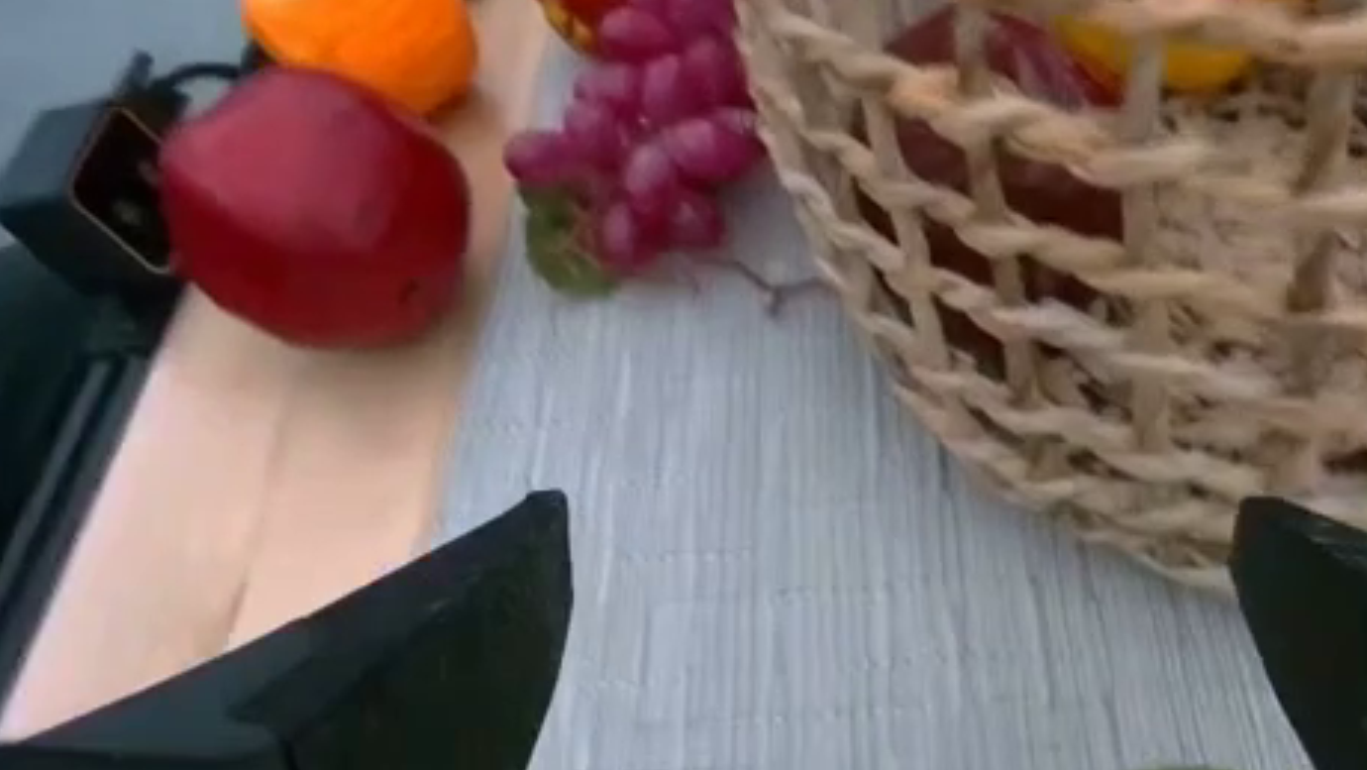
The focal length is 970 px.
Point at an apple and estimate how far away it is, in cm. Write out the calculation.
Position in the image: (316, 197)
Edges: (313, 72), (313, 346)
Apparent span = 346 − 72 = 274 px
Physical span ≈ 7.5 cm
Distance from the camera = focal length × physical span ÷ apparent span = 970 × 7.5 ÷ 274 = 26.6 cm
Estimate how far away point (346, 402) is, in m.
0.29
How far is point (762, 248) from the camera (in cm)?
30.5
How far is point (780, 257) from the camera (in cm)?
30.3
